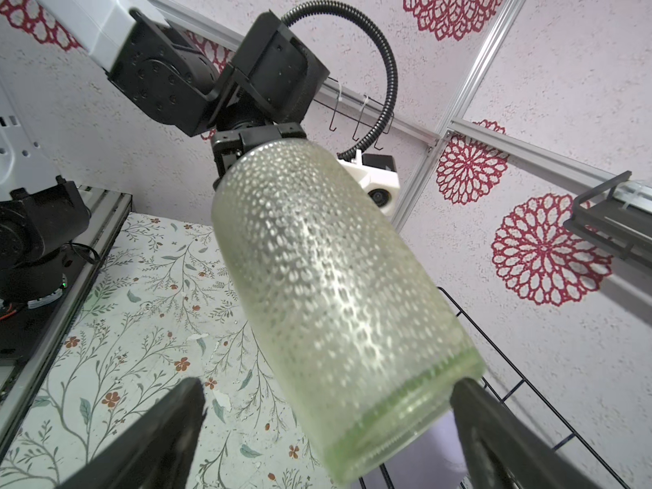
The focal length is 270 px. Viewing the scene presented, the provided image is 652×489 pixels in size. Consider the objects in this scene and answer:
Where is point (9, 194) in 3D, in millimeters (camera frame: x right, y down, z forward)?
(-316, -47, 274)

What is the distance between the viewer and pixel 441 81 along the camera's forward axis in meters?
0.719

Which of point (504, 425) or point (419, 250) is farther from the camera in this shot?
point (419, 250)

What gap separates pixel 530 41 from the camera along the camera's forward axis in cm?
61.6

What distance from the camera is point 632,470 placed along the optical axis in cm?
41.3

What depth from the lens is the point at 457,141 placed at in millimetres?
763

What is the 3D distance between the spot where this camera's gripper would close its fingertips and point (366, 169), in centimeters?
17.0

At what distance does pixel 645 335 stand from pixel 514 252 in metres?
0.226

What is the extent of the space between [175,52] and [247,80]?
0.058 m

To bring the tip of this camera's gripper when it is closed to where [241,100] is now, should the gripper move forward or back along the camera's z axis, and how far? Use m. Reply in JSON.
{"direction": "forward", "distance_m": 0.151}

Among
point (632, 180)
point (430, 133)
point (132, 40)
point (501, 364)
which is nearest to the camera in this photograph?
point (132, 40)

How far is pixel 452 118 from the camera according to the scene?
29.91 inches

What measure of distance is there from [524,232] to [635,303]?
20.2cm

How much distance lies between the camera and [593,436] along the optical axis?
45.3 centimetres

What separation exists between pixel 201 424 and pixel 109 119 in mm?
665

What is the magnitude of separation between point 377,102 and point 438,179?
0.285m

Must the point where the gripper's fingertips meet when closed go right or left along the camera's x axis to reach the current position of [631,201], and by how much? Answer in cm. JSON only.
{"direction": "right", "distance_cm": 48.1}

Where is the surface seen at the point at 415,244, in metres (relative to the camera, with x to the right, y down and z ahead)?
(0.279, -0.001, 0.852)

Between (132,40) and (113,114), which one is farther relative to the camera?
(113,114)

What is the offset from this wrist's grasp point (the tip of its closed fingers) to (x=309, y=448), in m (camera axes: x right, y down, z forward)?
(-0.021, 0.191, 0.252)

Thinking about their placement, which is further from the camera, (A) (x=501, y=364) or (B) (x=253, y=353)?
(A) (x=501, y=364)

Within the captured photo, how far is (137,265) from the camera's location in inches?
18.61

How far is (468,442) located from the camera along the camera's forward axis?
3.41 inches

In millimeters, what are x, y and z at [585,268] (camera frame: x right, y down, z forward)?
(470, 40, 488)

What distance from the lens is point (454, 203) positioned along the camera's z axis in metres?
0.747

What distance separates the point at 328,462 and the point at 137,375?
0.351 m

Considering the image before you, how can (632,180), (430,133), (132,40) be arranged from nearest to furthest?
(132,40) → (632,180) → (430,133)
